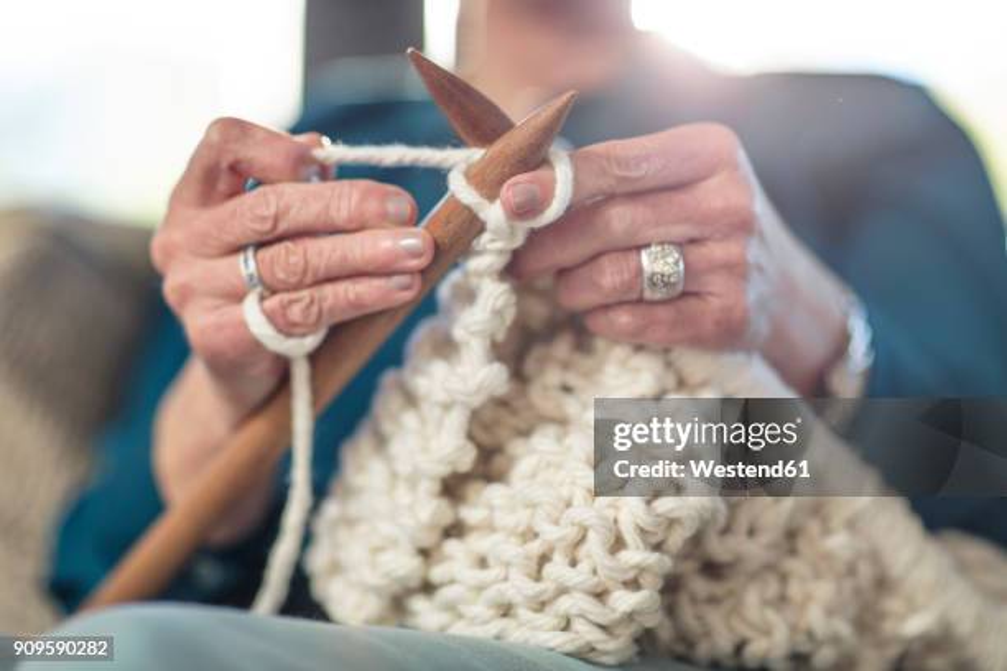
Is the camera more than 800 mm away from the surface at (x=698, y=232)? no
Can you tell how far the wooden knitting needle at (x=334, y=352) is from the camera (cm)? 47.4 cm
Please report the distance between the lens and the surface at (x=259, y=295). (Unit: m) 0.464 m
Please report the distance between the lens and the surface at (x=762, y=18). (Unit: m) 0.467 m
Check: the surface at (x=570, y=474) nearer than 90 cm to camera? yes
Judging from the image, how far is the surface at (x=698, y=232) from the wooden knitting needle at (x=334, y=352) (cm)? 12.5 cm
